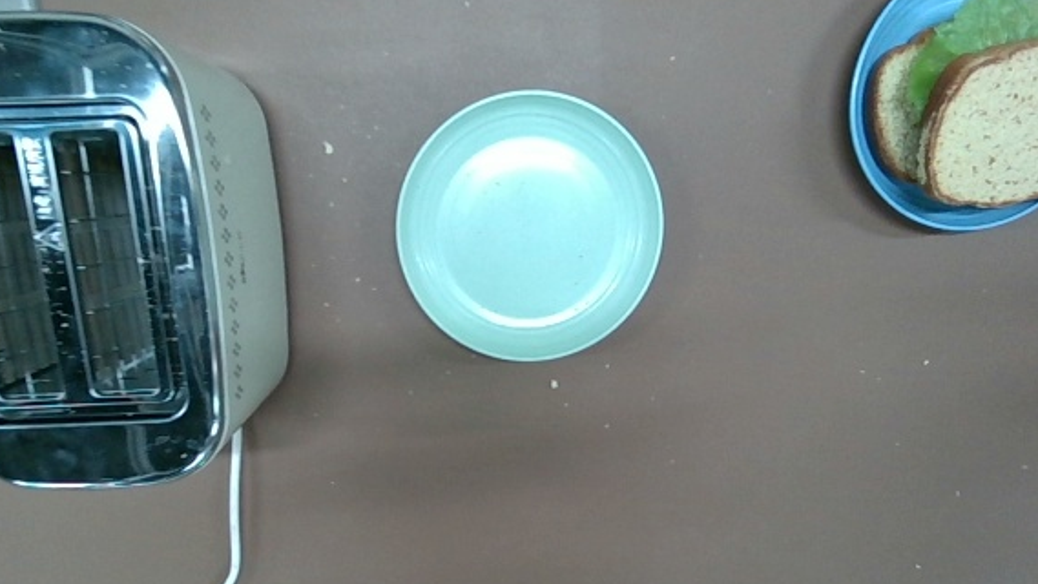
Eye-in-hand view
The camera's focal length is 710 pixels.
To shift a digital zoom from framing the toaster at (81, 168) to framing the sandwich at (960, 104), which horizontal direction must the view pan in the image, right or left? Format: JSON Answer: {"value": "right"}
Which word wrongly describes where the toaster at (81, 168) is relative to the sandwich at (960, 104), left or right? Format: JSON Answer: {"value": "right"}
